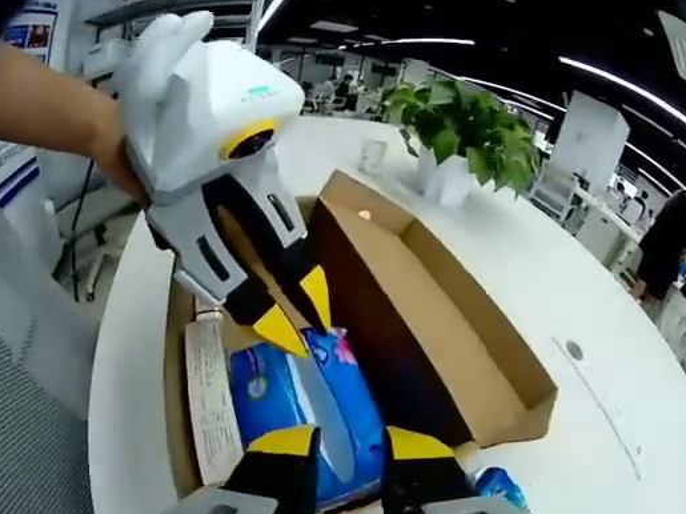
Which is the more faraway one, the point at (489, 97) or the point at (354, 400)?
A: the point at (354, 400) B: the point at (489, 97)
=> B
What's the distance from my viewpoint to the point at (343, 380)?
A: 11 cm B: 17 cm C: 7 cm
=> B
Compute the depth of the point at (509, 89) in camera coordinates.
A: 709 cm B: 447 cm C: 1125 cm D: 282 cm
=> B
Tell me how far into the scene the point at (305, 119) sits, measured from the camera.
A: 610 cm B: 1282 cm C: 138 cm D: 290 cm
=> C
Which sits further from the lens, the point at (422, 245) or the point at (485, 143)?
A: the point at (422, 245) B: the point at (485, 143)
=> B
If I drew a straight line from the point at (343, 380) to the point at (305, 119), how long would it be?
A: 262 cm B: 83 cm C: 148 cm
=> C
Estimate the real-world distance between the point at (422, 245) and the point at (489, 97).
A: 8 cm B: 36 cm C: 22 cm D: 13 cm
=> B
